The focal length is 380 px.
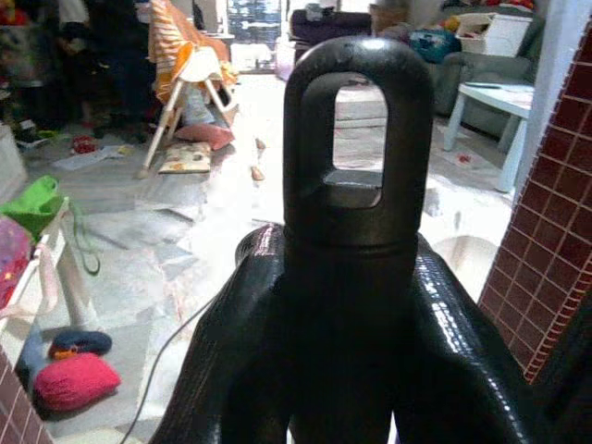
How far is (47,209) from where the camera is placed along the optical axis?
84.2 centimetres

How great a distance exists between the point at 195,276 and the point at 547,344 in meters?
1.025

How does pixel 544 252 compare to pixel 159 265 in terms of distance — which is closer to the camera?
pixel 544 252

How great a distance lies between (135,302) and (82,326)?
6.78 inches

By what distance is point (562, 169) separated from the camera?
610 mm

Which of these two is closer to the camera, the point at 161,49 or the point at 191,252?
the point at 191,252

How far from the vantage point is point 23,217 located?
815 millimetres

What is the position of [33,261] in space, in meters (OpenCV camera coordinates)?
(-0.531, 0.088, 0.763)

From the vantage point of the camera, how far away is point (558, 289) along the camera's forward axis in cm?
63.8

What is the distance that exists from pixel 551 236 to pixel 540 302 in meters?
0.124

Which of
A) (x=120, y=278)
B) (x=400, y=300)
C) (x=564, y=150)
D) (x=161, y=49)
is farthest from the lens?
(x=161, y=49)

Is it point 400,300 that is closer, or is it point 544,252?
point 400,300

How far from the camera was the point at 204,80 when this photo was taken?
181.2cm

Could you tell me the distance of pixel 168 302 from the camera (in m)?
1.204

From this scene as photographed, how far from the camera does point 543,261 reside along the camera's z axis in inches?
26.04

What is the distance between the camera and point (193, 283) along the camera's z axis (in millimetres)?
1285

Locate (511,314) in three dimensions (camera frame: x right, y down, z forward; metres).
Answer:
(0.424, 0.190, 0.744)

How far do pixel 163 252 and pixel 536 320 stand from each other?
1.194 meters

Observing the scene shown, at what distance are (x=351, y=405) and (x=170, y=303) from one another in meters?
1.226

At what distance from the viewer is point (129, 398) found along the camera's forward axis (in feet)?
3.052

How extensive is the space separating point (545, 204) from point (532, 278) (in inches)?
5.50

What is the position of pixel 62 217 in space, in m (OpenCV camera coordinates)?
(-0.559, 0.001, 0.901)

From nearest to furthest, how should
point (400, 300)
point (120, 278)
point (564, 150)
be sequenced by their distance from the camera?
point (400, 300) < point (564, 150) < point (120, 278)
